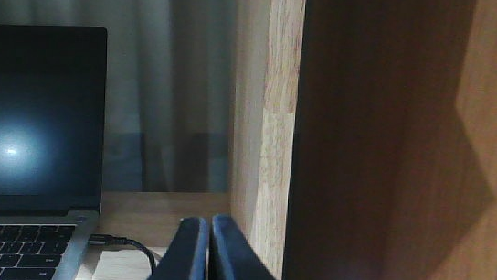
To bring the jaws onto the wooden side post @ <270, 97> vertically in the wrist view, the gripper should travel 0.2 cm up.
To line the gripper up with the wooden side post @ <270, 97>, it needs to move 3.7 cm to the right.
